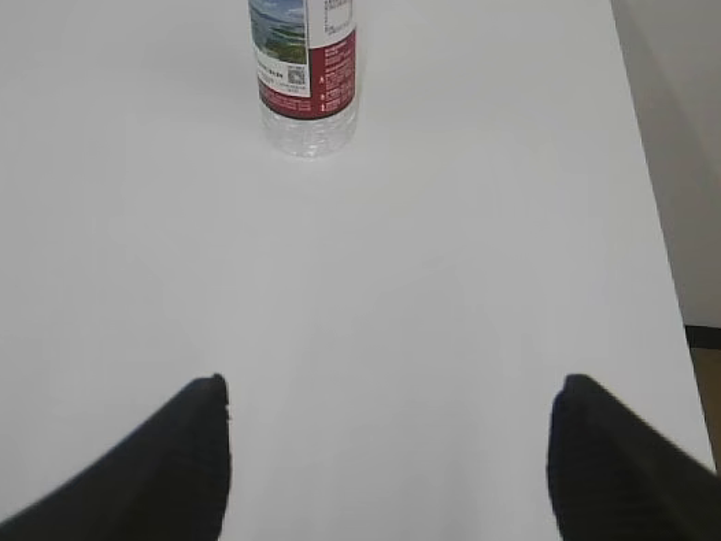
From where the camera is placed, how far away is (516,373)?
0.356 meters

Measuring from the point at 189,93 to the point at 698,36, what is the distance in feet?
1.750

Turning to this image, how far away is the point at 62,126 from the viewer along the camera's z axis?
0.464m

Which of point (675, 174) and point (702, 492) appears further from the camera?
point (675, 174)

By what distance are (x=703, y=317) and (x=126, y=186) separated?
1.034 meters

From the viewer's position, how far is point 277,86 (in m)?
0.414

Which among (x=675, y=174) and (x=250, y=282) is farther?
(x=675, y=174)

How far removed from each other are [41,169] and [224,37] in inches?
6.97

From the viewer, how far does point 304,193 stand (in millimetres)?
438

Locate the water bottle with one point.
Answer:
(303,52)

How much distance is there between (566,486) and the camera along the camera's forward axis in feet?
0.348

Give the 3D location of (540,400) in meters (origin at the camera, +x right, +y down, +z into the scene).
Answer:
(0.093, 0.067, 0.345)

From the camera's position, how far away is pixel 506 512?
31.1 centimetres

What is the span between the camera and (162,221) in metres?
0.418

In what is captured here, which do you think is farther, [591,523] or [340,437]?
[340,437]

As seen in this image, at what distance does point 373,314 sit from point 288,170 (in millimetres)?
130

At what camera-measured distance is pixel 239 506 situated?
0.310 meters

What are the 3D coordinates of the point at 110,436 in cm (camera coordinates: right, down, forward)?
(-12.0, 8.0, 33.4)
